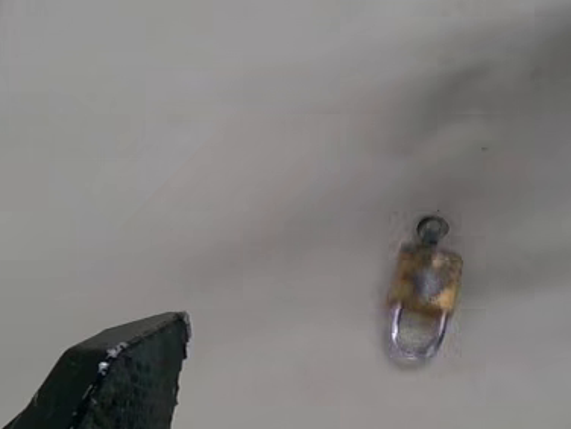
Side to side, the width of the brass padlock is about 2.2 centimeters.
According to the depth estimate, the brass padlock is 20.8 centimeters from the camera.
